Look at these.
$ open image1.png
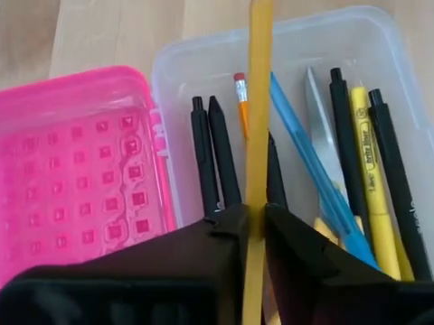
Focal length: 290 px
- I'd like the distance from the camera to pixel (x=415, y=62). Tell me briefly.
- Depth: 18.6 cm.
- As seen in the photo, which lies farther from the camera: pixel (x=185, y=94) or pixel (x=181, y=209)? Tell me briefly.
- Pixel (x=185, y=94) sits farther back.
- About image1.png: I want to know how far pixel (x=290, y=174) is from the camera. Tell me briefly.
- Roughly 17.3 cm from the viewpoint.
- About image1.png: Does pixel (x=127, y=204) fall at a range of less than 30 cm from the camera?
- yes
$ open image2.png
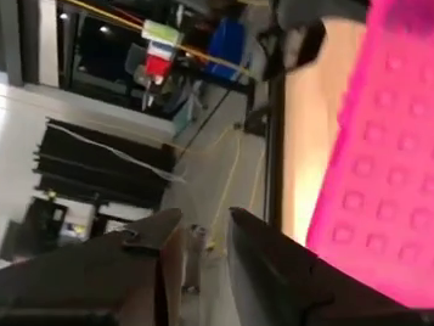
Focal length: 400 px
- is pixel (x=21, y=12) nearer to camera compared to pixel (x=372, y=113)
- no
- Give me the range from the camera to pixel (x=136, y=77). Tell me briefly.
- About 462.7 cm from the camera.
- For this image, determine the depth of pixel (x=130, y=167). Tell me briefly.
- Roughly 464.5 cm from the viewpoint.
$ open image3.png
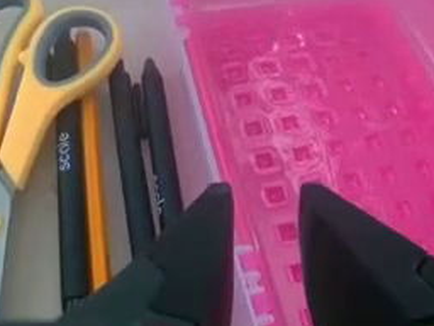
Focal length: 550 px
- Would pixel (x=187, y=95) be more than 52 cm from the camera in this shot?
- no
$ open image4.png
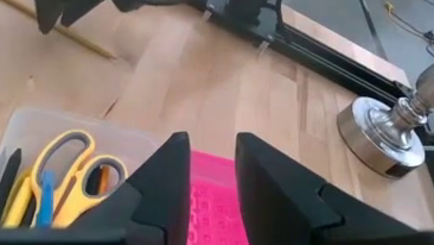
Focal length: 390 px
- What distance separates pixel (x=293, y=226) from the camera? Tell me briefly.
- Roughly 7.2 cm.
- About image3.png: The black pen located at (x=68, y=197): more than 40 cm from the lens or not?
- no
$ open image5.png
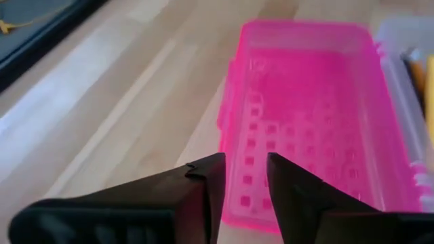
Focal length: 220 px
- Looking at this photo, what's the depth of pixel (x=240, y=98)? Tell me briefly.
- Roughly 21.8 cm.
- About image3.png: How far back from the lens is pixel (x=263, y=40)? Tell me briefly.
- 27.8 cm from the camera.
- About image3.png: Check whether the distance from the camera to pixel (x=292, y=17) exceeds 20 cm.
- yes
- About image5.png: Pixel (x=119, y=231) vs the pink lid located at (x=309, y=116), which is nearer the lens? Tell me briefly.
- Pixel (x=119, y=231) is closer to the camera.
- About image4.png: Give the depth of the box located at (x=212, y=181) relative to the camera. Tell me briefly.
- I'd estimate 40.2 cm.
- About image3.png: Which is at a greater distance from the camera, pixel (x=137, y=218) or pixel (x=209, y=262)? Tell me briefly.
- Pixel (x=137, y=218) is farther.
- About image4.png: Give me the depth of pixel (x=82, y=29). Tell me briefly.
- Around 46.0 cm.
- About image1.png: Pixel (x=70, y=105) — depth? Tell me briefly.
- Roughly 18.1 cm from the viewpoint.
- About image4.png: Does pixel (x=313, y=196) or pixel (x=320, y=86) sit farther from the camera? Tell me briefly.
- The farther one is pixel (x=320, y=86).
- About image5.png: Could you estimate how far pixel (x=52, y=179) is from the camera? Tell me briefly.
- Maybe 19.3 cm.
